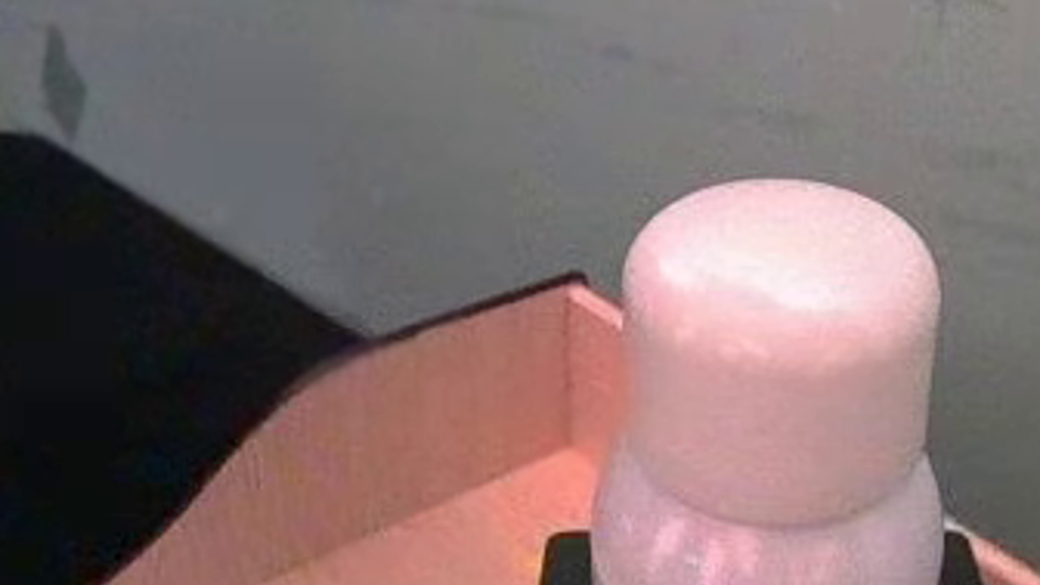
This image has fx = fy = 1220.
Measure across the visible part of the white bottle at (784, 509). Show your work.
Physical size ≈ 3.8 cm
Edge pixels: (595, 512), (939, 507)
Size in pixels = √((939 − 595)² + (512 − 507)²) = 344 px
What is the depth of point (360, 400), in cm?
30.8
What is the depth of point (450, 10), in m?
0.465
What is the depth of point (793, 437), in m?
0.116
